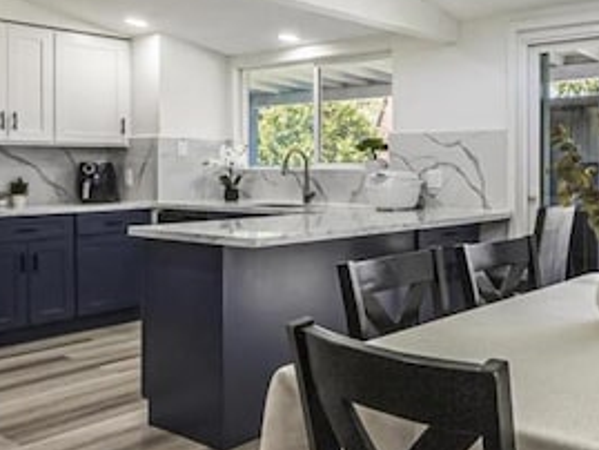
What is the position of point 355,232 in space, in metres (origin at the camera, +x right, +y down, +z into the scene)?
(0.27, 0.03, 3.36)

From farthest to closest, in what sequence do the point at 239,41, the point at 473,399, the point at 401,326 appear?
1. the point at 239,41
2. the point at 401,326
3. the point at 473,399

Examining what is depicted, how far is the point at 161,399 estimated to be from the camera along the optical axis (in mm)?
3431

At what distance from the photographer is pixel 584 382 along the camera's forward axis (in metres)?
1.36

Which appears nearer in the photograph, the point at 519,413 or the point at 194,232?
the point at 519,413

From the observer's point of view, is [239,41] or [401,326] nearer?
[401,326]

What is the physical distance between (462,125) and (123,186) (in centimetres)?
294

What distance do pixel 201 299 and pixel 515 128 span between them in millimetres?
2209

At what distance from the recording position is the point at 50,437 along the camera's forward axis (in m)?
3.39

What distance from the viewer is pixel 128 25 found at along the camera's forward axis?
18.7 ft

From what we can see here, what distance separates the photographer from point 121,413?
3.67 meters

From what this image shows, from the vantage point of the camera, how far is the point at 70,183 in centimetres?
599

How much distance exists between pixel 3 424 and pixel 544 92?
3.32 m

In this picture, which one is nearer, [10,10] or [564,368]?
[564,368]

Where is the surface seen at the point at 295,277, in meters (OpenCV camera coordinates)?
(0.00, 0.23, 3.36)

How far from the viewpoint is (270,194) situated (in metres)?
5.93

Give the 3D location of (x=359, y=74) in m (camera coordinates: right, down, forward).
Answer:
(0.46, -1.14, 5.40)

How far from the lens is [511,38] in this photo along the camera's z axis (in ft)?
13.9

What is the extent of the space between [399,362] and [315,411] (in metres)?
0.27

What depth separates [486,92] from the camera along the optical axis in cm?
440

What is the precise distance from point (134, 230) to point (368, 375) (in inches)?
101

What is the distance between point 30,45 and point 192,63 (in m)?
1.17

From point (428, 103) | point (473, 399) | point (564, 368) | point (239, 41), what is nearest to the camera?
point (473, 399)
